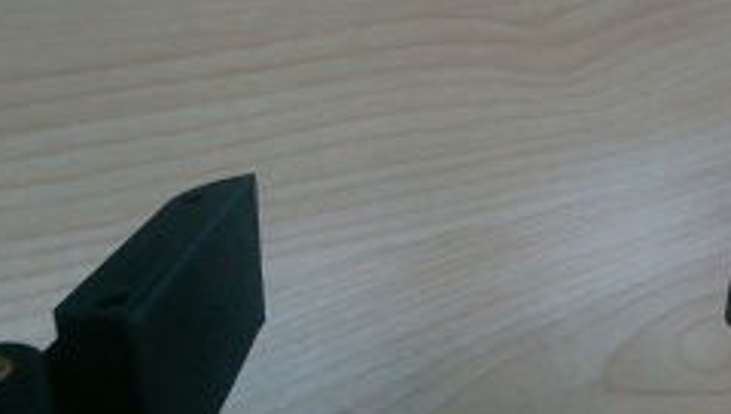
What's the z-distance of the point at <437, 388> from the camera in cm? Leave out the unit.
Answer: 13.8
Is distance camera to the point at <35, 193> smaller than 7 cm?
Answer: nope
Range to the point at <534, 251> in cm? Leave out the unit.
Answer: 16.1
